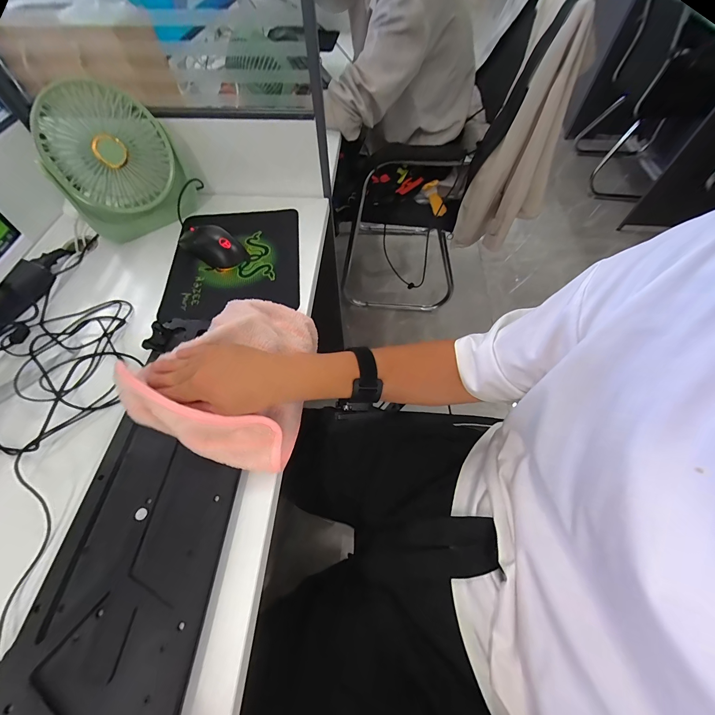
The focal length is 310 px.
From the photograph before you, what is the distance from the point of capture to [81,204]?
482 mm

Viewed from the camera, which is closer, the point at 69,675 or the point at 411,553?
the point at 69,675

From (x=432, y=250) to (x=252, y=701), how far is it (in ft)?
6.12

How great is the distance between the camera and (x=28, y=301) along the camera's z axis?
0.46m

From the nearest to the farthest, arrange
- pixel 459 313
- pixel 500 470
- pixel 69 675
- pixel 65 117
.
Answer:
pixel 69 675
pixel 500 470
pixel 65 117
pixel 459 313

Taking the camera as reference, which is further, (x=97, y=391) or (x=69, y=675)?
(x=97, y=391)

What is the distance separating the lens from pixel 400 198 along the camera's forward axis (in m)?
1.08

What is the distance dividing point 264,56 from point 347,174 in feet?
1.94

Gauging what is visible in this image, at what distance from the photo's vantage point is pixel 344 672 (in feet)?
1.25

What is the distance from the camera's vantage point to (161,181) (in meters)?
0.54

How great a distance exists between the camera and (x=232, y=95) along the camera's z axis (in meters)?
0.56

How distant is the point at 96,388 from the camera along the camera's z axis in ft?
1.35

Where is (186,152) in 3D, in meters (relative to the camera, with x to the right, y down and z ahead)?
(-0.304, -0.365, 0.557)

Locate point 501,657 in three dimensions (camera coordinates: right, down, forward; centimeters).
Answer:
(14.3, 29.7, 30.9)

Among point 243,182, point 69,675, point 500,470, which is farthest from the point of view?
point 243,182

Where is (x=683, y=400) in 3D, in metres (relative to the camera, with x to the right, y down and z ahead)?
(0.197, 0.026, 0.189)

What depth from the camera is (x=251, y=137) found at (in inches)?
21.11

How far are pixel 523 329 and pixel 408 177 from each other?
2.990ft

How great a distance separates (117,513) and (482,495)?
40.2 centimetres

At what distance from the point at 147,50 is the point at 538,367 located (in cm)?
73.6

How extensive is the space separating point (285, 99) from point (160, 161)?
0.23 metres

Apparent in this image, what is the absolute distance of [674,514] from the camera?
18.5 centimetres

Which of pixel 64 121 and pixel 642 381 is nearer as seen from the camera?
pixel 642 381
